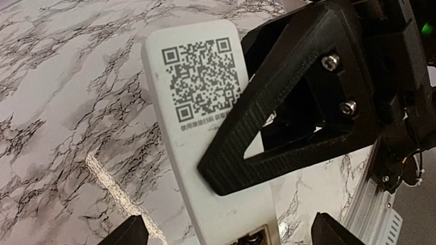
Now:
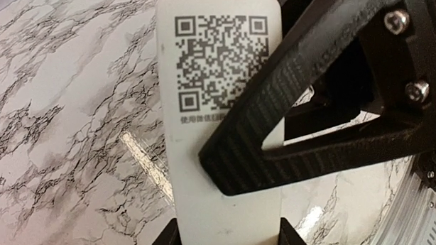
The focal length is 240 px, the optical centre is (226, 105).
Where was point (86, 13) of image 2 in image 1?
[66, 33]
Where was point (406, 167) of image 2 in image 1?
[362, 174]
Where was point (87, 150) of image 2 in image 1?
[70, 162]
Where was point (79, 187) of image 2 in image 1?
[63, 196]
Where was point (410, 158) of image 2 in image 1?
[364, 165]
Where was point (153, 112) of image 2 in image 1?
[130, 127]
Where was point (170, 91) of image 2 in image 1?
moved
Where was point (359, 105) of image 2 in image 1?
moved
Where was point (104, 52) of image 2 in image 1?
[84, 72]
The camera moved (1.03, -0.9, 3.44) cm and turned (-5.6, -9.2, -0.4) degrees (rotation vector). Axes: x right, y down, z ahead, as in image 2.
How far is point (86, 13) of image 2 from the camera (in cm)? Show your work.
In image 1: (66, 33)
Lens distortion: too large to triangulate
Estimated depth: about 32.2 cm
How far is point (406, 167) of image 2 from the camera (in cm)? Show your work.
In image 1: (362, 174)
Lens distortion: too large to triangulate
Estimated depth: about 27.6 cm
